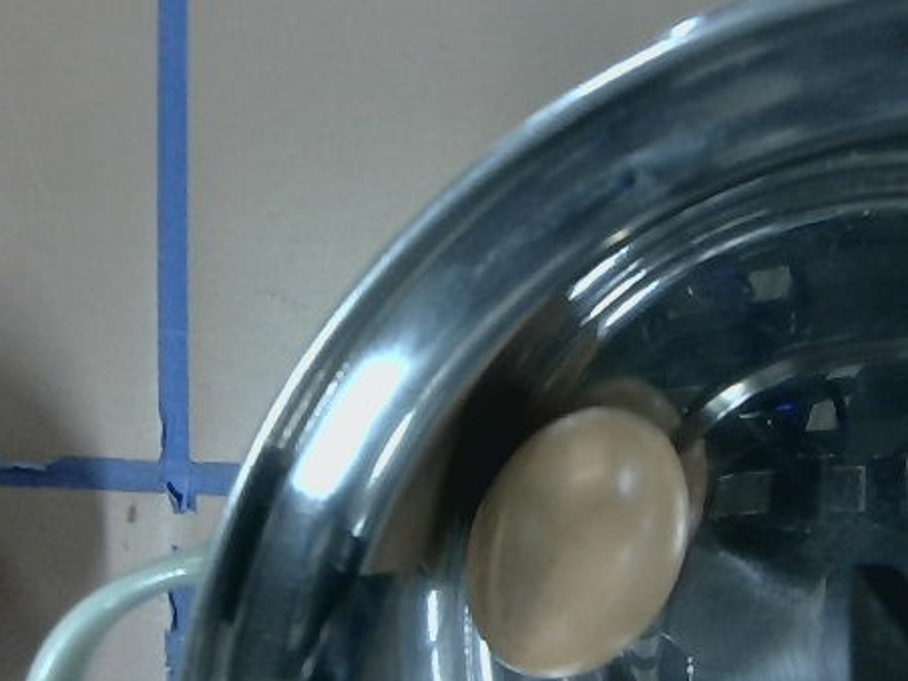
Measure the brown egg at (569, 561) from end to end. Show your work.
Physical size ~ 5.7 cm
Endpoints: (520, 672), (634, 417)
Apparent size = sqrt((634 - 520)**2 + (672 - 417)**2) = 279 px
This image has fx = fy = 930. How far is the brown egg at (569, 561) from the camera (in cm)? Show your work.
Depth = focal length * physical size / apparent size = 930 * 5.7 / 279 = 19.0 cm
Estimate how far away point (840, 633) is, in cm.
21.0
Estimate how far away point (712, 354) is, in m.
0.199
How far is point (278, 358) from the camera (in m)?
0.281
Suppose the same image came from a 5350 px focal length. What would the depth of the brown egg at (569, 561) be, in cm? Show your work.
Depth = focal length * physical size / apparent size = 5350 * 5.7 / 279 = 109.3 cm
